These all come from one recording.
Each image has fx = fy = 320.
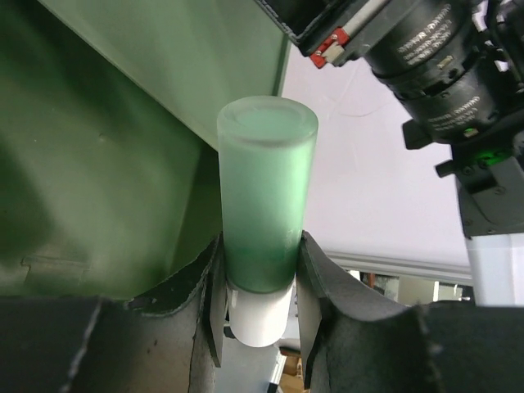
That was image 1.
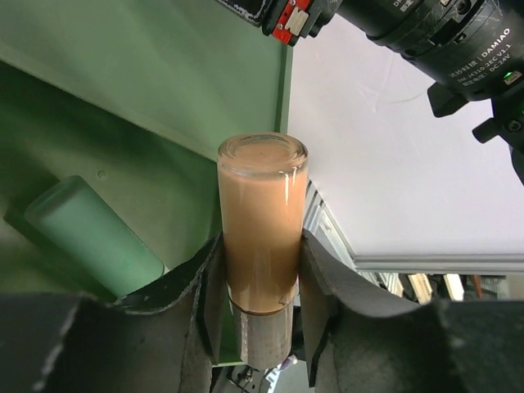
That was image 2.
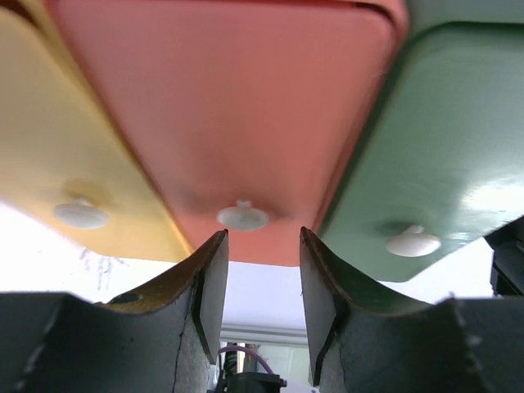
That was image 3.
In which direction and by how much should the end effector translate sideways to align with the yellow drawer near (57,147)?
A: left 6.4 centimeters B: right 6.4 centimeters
A
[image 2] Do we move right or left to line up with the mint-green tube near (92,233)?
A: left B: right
A
